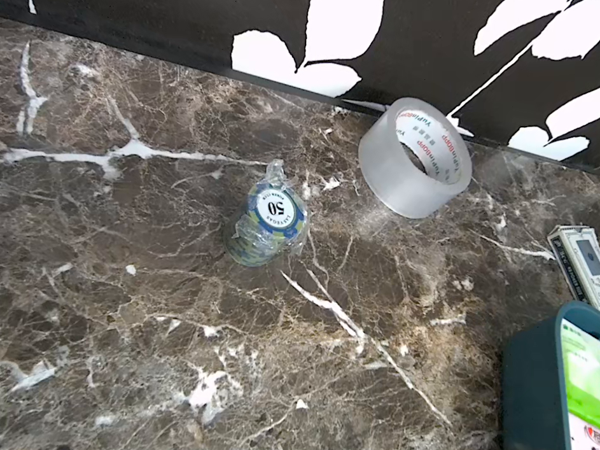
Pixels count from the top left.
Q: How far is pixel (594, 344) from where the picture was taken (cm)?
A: 34.9 centimetres.
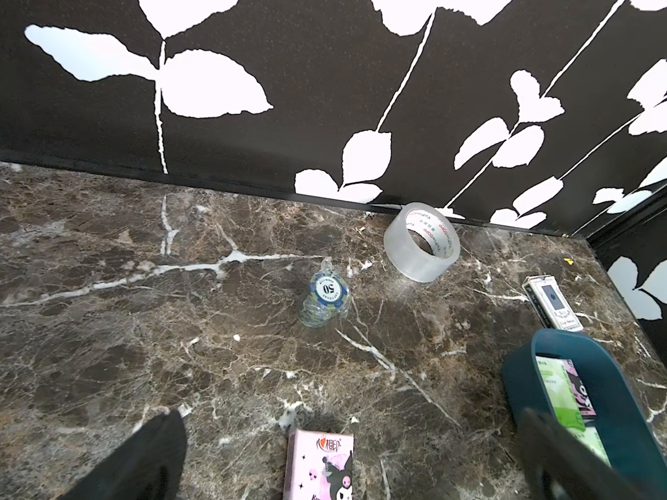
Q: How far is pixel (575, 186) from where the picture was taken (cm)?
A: 58.8 centimetres.
